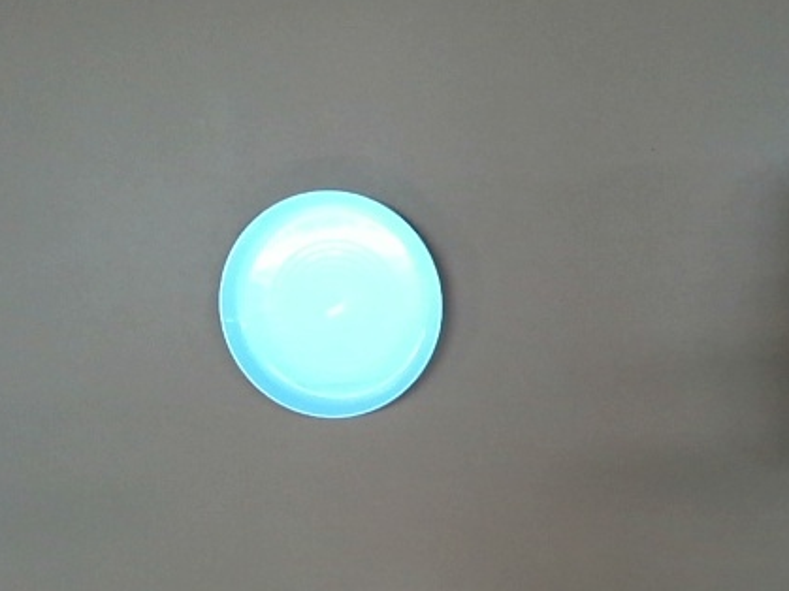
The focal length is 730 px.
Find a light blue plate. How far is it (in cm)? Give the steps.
Pixel: (332, 288)
Edges: (330, 191), (330, 416)
Span in the image = 416 - 191 = 225 px
Actual span ≈ 18.5 cm
Distance from the camera = focal length × actual span / span in the image = 730 × 18.5 / 225 = 60.0 cm
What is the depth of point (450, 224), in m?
0.599
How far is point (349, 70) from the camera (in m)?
0.585
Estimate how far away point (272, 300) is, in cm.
60.8
